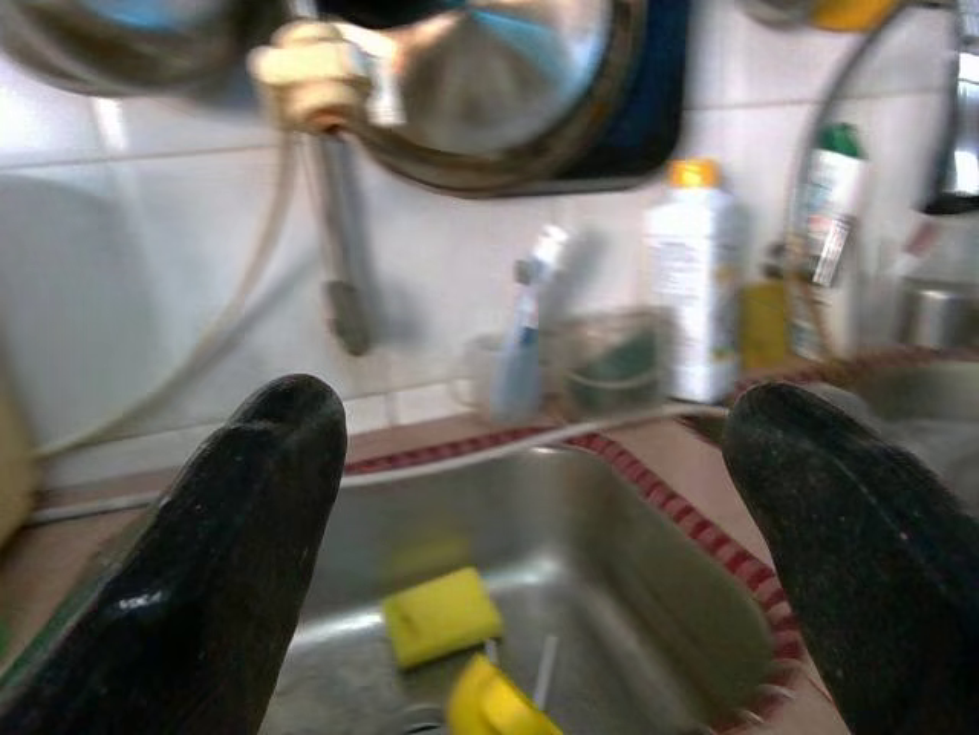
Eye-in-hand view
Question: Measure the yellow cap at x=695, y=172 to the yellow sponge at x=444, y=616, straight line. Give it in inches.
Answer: The distance is about 18.0 in.

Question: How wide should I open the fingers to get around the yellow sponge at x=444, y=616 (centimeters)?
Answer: About 9.2 cm across.

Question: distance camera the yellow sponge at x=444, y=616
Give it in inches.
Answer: The depth is 21.1 in.

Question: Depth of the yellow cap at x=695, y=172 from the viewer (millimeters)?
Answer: Looks like 559 mm.

